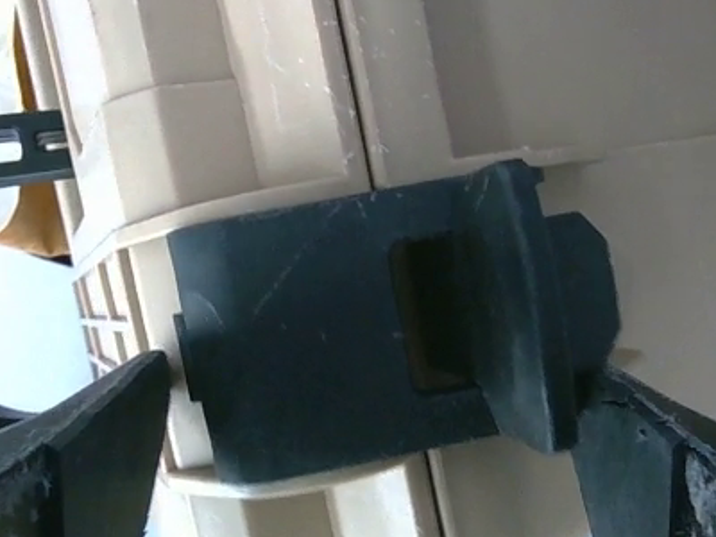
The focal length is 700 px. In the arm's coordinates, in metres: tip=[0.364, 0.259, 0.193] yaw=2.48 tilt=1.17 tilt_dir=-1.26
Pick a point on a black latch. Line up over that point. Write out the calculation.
Black latch: pixel (398, 332)
Where the gripper would land: (366, 371)
Gap right in the picture ≈ 0.014 m
Gap up in the picture ≈ 0.015 m
Picture right, in the arm's axes = (cos(yaw), sin(yaw)) = (cos(2.48), sin(2.48)) = (-0.789, 0.614)
Picture up, in the arm's axes = (-sin(yaw), cos(yaw)) = (-0.614, -0.789)
Move = gap right × picture right + gap up × picture up = 0.014 × (-0.789, 0.614) + 0.015 × (-0.614, -0.789) = (-0.020, -0.003) m
New position = tip + move = (0.364, 0.259) + (-0.020, -0.003) = (0.344, 0.256) m
Length of the move = √((-0.020)² + (-0.003)²) = 0.02022 m
Lined up already (within 0.02 m)? 0.02022 ≥ 0.02, so no
